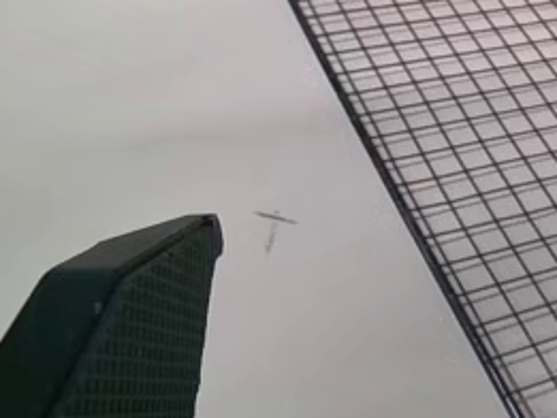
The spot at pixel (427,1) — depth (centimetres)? 38.1
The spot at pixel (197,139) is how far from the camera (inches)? 12.5
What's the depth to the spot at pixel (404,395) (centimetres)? 25.1
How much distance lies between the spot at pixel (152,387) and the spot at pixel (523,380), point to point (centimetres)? 19.7
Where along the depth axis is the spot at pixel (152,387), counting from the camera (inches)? 3.3
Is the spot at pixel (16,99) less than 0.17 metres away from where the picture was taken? no
